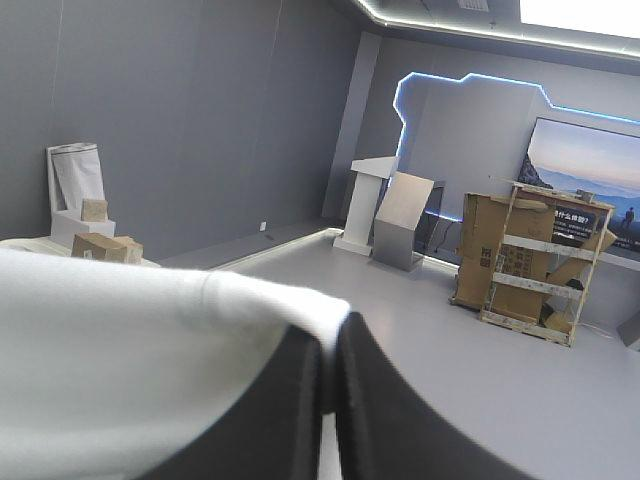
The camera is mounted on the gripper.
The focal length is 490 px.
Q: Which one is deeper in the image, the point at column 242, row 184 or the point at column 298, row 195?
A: the point at column 298, row 195
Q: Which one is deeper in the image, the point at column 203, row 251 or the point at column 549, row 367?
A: the point at column 203, row 251
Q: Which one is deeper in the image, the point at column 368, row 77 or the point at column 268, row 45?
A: the point at column 368, row 77
